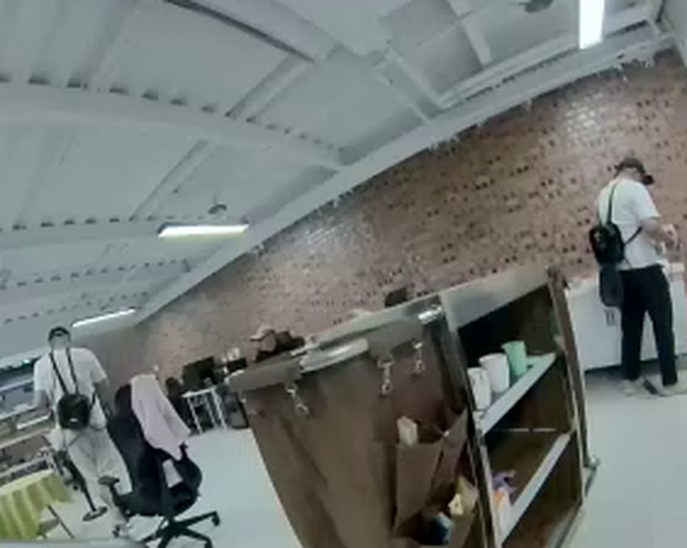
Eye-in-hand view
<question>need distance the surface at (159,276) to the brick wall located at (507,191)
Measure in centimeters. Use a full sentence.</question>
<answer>The direct distance between the surface at (159,276) and the brick wall located at (507,191) works out to 434.2 centimeters.</answer>
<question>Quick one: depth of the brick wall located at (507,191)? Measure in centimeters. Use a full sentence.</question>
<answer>From the lens, the brick wall located at (507,191) is about 344.6 centimeters away.</answer>
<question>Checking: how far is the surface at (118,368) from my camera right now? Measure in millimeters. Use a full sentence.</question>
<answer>From the viewpoint of this photo, the surface at (118,368) is 4676 millimeters away.</answer>
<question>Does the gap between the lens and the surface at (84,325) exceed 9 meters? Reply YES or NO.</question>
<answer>NO</answer>
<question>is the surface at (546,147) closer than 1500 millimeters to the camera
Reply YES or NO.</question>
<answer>NO</answer>
